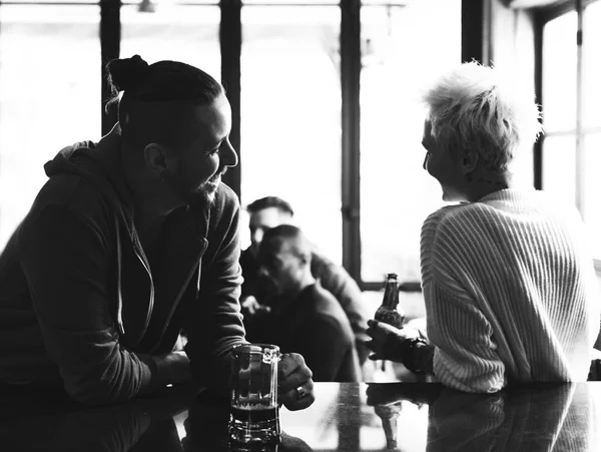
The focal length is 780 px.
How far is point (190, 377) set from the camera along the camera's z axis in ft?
4.38

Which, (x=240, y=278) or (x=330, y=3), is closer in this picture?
(x=240, y=278)

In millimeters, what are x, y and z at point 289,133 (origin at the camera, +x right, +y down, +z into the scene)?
(-69, -607, 5164)

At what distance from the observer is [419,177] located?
5230 mm

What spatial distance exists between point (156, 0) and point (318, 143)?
54.3 inches

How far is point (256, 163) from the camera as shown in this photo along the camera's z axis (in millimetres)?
5090

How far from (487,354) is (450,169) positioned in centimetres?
41

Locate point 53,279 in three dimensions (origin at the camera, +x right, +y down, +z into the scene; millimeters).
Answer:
(-373, 80, 1184)

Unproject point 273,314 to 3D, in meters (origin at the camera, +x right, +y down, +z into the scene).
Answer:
(-0.10, 0.34, 3.07)

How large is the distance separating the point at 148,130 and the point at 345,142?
152 inches

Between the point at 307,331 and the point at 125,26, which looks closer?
the point at 307,331

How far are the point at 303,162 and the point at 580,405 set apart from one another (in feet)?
13.4

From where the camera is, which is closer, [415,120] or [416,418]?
[416,418]

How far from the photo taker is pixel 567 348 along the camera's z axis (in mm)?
1448

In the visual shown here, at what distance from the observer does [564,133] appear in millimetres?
3824

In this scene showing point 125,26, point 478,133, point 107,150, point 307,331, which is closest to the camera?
point 107,150

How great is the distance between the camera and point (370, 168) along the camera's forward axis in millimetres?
5125

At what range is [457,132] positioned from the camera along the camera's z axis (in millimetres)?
1544

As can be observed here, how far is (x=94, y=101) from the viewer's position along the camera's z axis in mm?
5012

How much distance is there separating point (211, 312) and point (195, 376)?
12 cm

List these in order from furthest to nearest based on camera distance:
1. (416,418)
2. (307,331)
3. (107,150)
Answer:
(307,331) > (107,150) > (416,418)

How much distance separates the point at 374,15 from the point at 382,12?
2.3 inches

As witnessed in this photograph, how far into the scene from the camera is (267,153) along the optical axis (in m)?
5.12
